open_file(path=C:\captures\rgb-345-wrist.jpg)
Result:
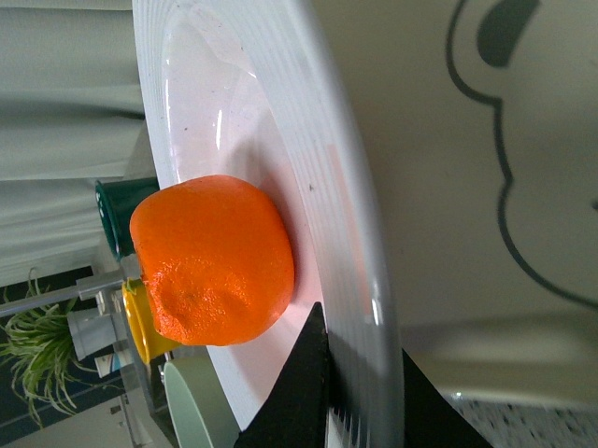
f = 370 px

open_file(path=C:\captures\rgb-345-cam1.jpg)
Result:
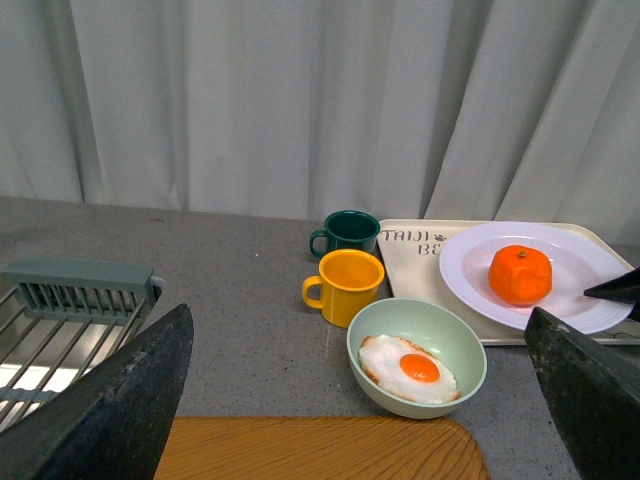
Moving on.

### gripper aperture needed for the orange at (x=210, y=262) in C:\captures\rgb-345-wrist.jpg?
approx. 5.4cm

